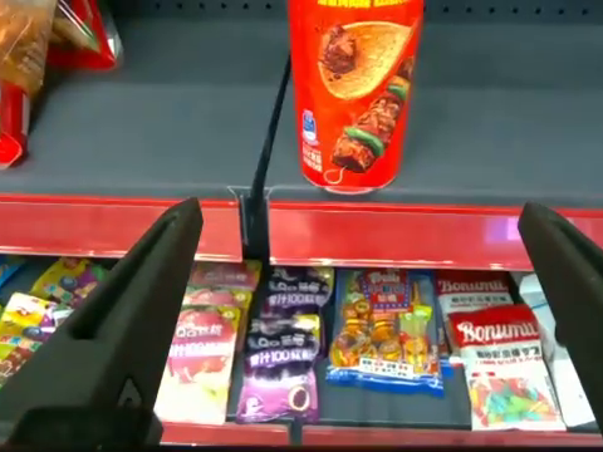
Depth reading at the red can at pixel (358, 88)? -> It's 20.5 cm away.
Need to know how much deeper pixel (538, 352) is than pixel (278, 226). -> Approximately 29.0 cm.
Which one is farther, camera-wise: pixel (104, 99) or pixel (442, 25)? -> Pixel (442, 25) is more distant.
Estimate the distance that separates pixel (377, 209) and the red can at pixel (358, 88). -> It comes to 7.3 cm.
